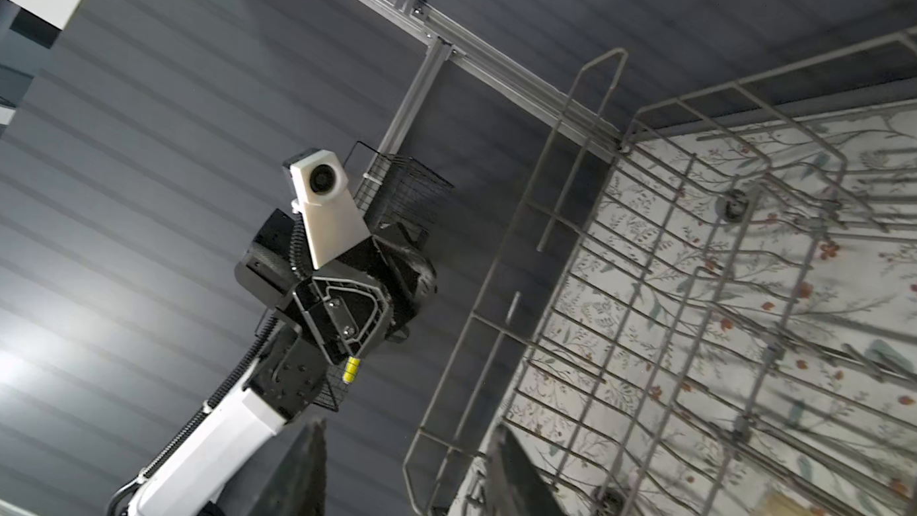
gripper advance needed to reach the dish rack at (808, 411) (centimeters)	18.4
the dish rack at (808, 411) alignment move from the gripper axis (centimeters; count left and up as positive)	-31.5, -21.1
